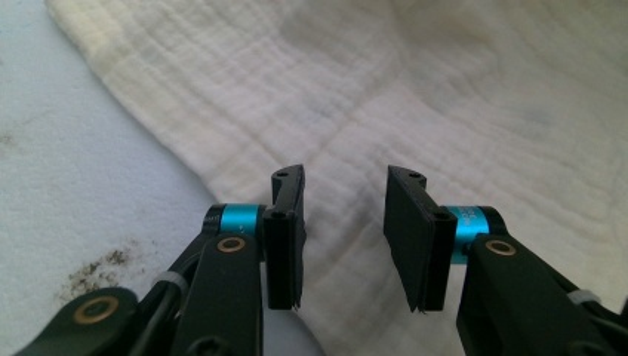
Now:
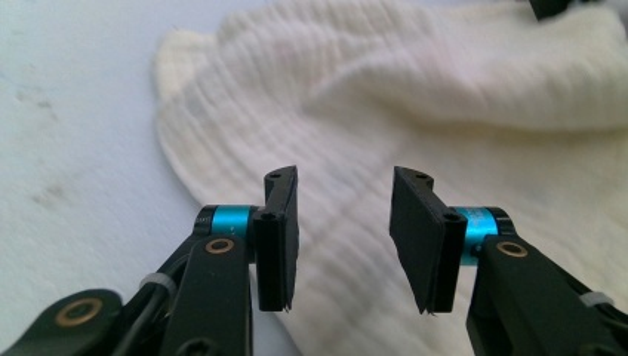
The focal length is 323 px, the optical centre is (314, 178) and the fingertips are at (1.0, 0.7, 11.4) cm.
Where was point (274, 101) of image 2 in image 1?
[240, 30]
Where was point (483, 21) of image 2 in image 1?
out of view
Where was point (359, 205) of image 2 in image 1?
[338, 134]
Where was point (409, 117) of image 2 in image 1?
[397, 33]
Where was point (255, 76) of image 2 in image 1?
[209, 11]
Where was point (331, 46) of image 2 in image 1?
out of view
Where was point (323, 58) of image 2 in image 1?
out of view
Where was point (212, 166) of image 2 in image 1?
[176, 107]
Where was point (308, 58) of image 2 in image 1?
out of view
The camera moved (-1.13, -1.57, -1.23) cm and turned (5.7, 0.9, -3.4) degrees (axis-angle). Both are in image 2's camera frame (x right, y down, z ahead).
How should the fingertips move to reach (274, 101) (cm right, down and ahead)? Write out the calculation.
Same point in image 1: (240, 30)
Lens distortion: small
With the camera's turn undone = (240, 30) rotated by (-5.7, -0.9, 3.4) degrees = (245, 63)
Disparity in y = 63 − 101 = -38 px
Pixels from centre = 63 − 178 = -115 px
Depth = (focal length × move down − pixels from centre × move ahead) / disparity = (323 × (-1.57) − (-115) × (-1.23)) / (-38) = (-507.11 − 141.45) / (-38) = -648.56 / (-38) = 17.1 cm
Right of the camera = (x − centre x) × depth / focal length = (274 − 314) × 17.1 / 323 = -2.1 cm
Down from the camera = (y − centre y) × depth / focal length = (101 − 178) × 17.1 / 323 = -4.1 cm
Offset = (right, down, depth) − fingertips = (-2.1, -4.1, 17.1) − (1.0, 0.7, 11.4) = (-3.1, -4.8, 5.7) cm
Is that point where the fingertips would close? no
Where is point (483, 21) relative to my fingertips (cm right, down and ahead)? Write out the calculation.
Same point in image 1: out of view, so can't triangulate
Estimated depth ≈ 22.0 cm
Right of the camera ≈ 11.7 cm
Down from the camera ≈ -10.8 cm
Offset = (right, down, depth) − fingertips = (11.7, -10.8, 22.0) − (1.0, 0.7, 11.4) = (10.7, -11.5, 10.6) cm
Is that point where the fingertips would close? no
